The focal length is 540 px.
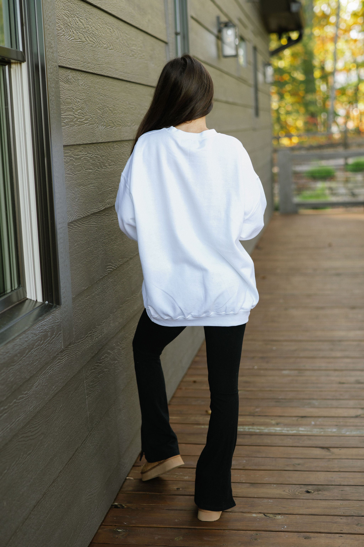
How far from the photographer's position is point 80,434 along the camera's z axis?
67.2 inches

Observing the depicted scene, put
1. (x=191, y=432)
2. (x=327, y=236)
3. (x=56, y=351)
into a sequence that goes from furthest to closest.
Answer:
(x=327, y=236) > (x=191, y=432) > (x=56, y=351)

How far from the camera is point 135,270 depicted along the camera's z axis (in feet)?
7.73

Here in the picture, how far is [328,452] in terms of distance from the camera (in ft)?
7.70

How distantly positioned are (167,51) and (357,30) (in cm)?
2510

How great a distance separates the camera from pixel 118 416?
6.89 ft

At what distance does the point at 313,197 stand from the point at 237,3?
4.65 meters

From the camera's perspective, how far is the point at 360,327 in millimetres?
3904

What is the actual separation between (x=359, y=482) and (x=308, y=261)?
396 cm

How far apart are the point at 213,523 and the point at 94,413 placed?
1.90ft

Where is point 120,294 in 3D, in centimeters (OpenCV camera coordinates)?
(-24, 8, 213)

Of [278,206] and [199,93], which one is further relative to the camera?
[278,206]

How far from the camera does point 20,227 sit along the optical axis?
144cm

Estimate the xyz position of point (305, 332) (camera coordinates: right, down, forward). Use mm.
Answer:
(881, 417, 3871)

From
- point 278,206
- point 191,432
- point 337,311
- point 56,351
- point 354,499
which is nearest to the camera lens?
point 56,351

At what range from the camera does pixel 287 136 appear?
1677 cm

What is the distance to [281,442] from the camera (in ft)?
8.01

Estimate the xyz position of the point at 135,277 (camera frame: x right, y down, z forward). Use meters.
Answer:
(-0.20, 0.02, 2.35)

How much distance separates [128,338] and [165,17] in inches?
64.7

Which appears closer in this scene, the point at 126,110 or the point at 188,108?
the point at 188,108

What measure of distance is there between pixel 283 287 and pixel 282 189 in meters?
4.64

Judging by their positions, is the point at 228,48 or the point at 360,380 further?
the point at 228,48

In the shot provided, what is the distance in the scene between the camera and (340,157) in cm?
947
